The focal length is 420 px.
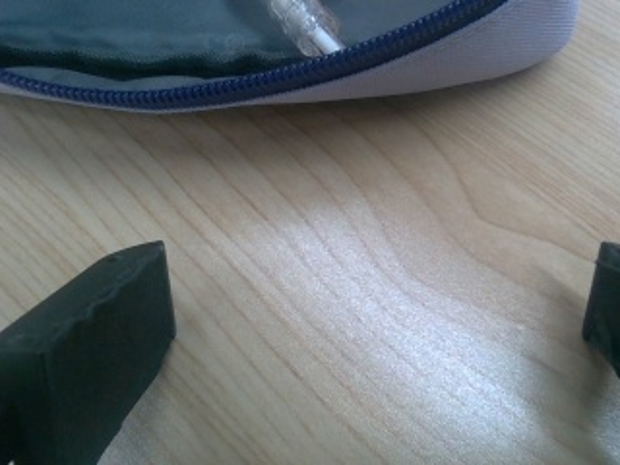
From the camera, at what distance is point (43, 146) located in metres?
0.126

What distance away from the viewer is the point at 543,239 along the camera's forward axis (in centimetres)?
10.2

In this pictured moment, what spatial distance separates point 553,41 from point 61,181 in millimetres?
146

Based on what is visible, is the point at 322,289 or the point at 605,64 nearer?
the point at 322,289

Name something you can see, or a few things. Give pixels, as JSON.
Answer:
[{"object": "case", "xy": [250, 68]}]

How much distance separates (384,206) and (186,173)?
5.5 centimetres

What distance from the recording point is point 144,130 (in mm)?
126

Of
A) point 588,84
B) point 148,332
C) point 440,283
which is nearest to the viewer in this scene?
point 148,332

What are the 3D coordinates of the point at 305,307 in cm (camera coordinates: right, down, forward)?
(-0.1, 1.8, 10.0)

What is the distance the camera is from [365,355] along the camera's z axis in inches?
3.68

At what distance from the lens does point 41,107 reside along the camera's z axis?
0.133m

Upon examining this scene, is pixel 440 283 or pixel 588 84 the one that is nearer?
pixel 440 283

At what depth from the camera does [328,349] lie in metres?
0.095

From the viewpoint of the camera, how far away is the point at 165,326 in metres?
0.093

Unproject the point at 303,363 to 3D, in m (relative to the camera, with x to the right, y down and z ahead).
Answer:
(-0.001, 0.029, 0.094)

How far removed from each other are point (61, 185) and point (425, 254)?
0.100 m

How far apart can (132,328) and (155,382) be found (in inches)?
1.27

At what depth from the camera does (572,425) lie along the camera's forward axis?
84 mm
